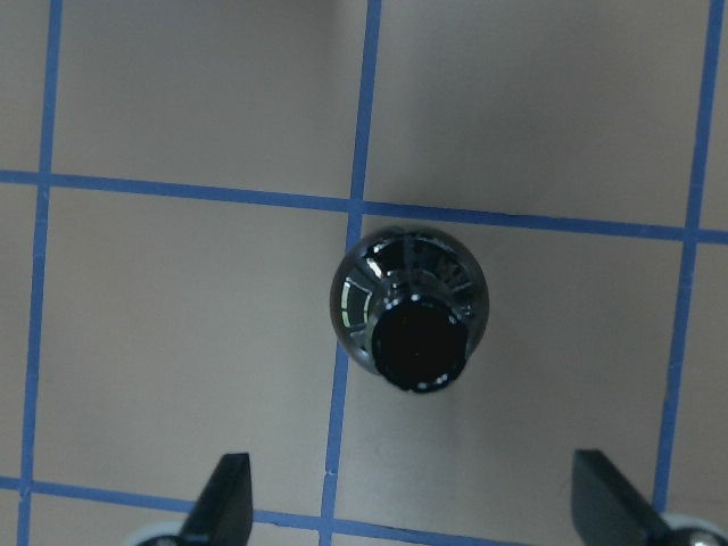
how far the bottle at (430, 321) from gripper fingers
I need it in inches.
It measures 2.0 in.
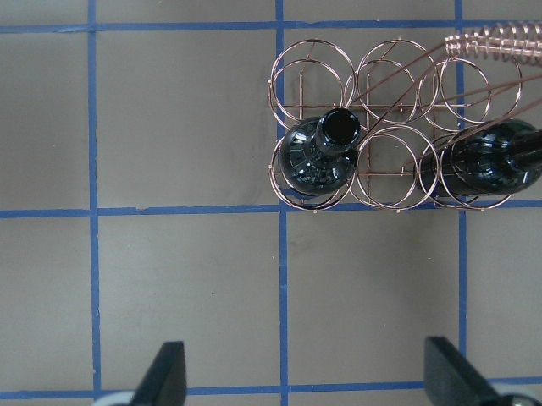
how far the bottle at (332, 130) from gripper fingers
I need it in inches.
It measures 5.8 in.
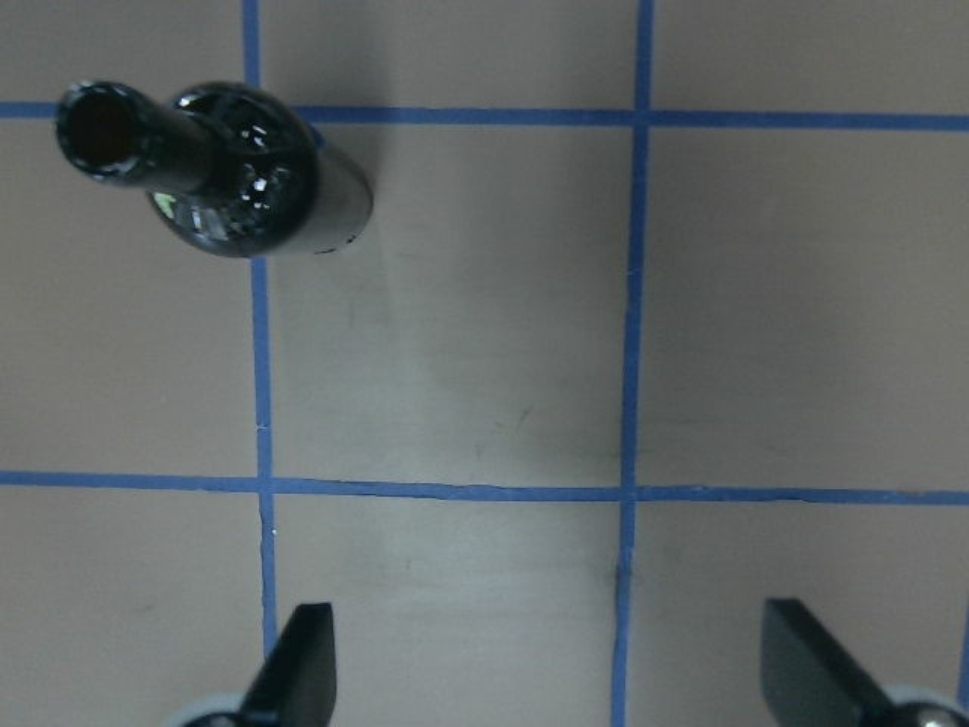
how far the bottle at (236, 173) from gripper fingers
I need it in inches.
It measures 7.5 in.
